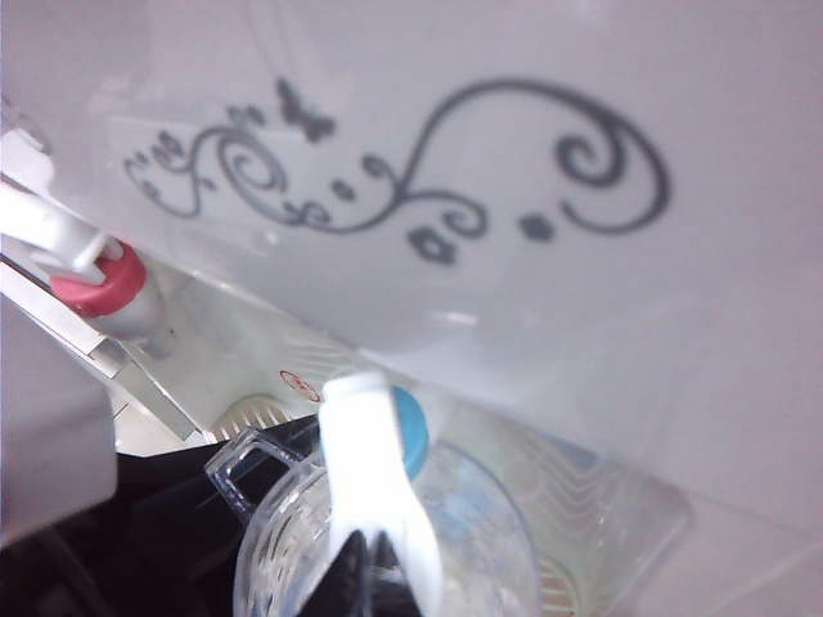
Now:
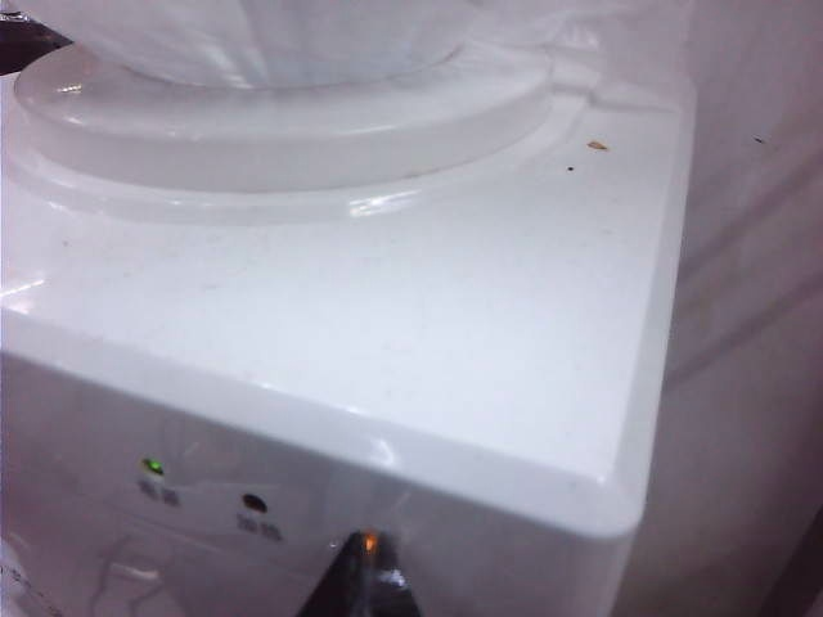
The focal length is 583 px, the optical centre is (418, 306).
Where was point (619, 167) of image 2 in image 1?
out of view
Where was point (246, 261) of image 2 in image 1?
out of view
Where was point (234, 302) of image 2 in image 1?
out of view
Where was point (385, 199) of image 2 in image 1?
out of view
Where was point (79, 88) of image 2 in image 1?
out of view
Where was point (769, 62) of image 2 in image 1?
out of view
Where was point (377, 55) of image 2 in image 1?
out of view
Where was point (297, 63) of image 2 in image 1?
out of view
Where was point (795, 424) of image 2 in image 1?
out of view
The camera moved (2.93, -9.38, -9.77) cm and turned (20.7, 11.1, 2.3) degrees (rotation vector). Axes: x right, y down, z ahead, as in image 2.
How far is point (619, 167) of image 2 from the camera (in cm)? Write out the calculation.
Same point in image 1: out of view, so can't triangulate
Depth ~ 18.0 cm
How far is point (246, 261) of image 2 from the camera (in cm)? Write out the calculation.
Same point in image 1: out of view, so can't triangulate
Depth ~ 13.7 cm
